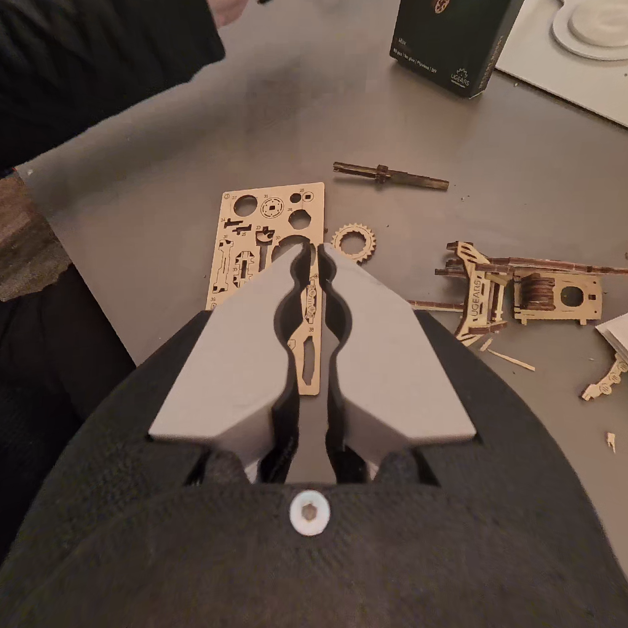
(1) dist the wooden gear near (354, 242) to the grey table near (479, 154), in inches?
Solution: around 5 in
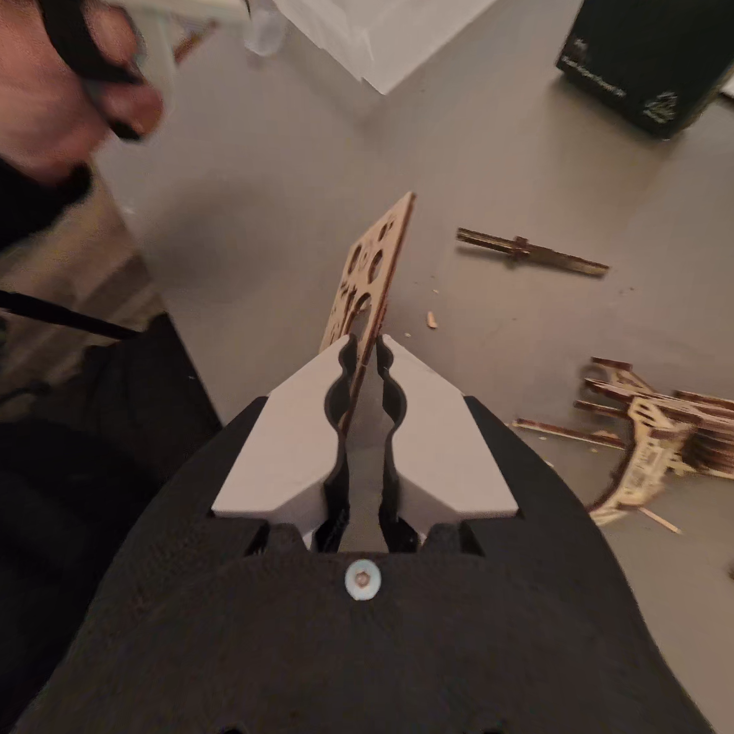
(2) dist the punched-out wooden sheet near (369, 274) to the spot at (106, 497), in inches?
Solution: around 10 in
